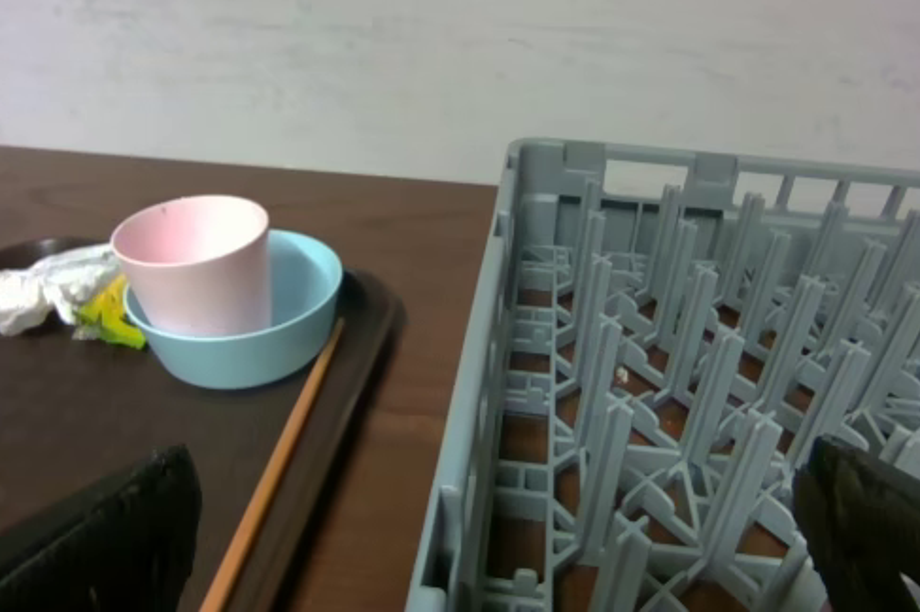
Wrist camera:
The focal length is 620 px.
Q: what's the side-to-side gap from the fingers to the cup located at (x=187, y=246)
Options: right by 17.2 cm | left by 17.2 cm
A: left by 17.2 cm
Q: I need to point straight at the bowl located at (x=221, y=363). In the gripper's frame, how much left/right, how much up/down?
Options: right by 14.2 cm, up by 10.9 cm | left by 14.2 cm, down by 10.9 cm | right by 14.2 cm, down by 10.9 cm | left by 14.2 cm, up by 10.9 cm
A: left by 14.2 cm, down by 10.9 cm
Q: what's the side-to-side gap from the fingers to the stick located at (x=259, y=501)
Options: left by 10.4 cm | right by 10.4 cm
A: left by 10.4 cm
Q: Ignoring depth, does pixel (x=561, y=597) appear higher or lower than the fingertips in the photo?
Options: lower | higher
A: lower
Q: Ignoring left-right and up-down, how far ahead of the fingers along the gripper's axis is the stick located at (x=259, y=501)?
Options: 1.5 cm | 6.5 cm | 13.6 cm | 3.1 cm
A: 13.6 cm
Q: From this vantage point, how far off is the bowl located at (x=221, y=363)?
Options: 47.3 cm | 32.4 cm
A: 32.4 cm
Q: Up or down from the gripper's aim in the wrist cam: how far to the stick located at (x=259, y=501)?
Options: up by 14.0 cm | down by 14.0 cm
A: down by 14.0 cm
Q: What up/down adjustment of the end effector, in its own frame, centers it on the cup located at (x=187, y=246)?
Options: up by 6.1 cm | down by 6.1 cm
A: down by 6.1 cm
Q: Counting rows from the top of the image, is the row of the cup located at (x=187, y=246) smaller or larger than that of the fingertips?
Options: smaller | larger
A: smaller
